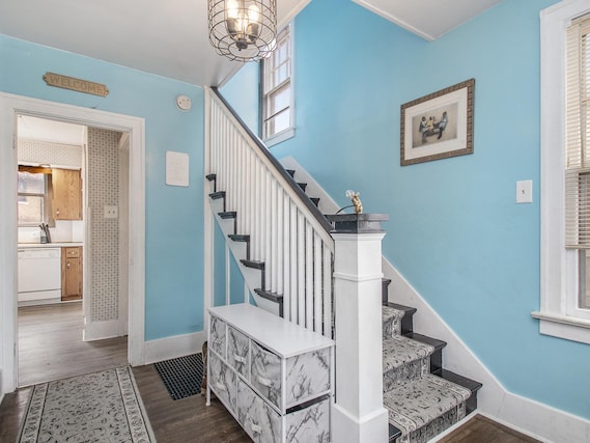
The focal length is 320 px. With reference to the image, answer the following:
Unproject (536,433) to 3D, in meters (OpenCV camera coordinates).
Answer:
(1.27, 1.11, 1.67)

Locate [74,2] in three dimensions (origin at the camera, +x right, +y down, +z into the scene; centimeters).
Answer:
(-138, -137, 203)

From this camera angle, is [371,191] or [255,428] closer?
[255,428]

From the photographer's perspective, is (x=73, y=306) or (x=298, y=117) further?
(x=73, y=306)

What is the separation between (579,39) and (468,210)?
3.27 feet

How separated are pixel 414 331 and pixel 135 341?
2303mm

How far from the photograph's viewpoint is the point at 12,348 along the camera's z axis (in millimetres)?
2338

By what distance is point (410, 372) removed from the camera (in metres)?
1.96

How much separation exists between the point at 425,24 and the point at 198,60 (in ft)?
5.84

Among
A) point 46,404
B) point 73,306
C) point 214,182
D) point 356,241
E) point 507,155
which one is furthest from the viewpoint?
point 73,306

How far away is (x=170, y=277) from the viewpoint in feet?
9.88

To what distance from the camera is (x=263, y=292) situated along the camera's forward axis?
2.11 metres

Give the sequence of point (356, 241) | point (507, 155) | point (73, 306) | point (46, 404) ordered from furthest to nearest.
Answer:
1. point (73, 306)
2. point (46, 404)
3. point (507, 155)
4. point (356, 241)

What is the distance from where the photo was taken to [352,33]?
9.44ft

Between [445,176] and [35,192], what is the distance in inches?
262

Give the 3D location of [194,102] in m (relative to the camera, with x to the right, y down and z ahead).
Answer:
(-0.98, -1.17, 3.16)

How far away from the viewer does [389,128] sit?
2.52 meters

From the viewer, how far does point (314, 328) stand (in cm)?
173

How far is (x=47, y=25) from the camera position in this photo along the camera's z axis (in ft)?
7.33

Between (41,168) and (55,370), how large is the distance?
4.36 m

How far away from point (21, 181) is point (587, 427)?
7555 mm

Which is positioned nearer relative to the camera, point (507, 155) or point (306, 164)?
point (507, 155)

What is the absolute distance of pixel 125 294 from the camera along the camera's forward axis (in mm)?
3646
